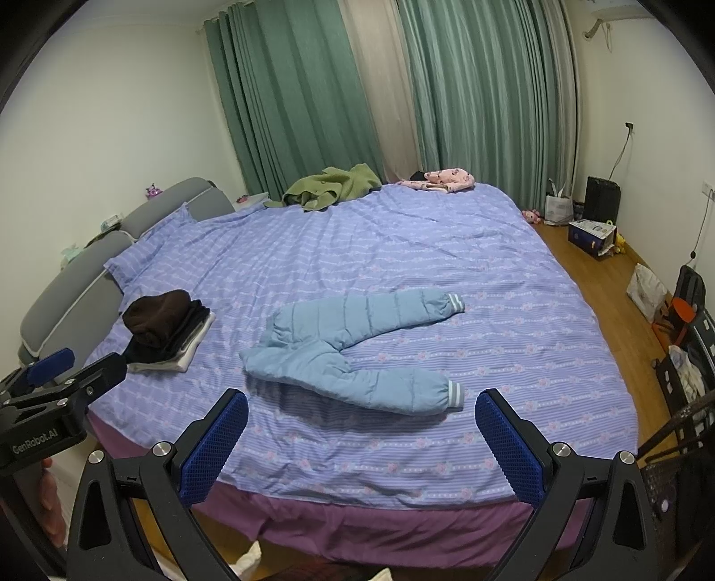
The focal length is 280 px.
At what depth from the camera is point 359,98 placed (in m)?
1.848

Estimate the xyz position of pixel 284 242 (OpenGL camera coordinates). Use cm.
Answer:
(-33.6, 28.4, -115.9)

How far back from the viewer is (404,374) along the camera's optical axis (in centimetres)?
53.2

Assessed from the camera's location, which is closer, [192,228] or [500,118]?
[192,228]

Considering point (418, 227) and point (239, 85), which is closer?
point (418, 227)

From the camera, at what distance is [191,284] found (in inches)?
40.83

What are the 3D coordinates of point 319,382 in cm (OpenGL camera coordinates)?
(-7.6, -13.8, -49.1)

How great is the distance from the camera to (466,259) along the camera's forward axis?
0.861m

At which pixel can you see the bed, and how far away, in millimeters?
(514,340), 584 millimeters

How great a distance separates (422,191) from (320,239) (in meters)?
0.741

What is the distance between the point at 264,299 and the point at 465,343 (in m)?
0.630

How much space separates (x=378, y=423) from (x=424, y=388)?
0.112 meters

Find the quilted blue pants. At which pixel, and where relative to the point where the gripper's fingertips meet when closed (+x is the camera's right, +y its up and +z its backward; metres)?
(317,357), offset (-0.092, -0.066, -0.424)

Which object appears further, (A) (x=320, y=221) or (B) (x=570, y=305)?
(A) (x=320, y=221)

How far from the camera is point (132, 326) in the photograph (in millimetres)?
666

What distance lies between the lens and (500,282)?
2.435 feet

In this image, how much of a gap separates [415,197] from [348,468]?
4.324 ft

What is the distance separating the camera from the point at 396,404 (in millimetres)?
457

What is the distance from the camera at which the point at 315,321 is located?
70.8 centimetres
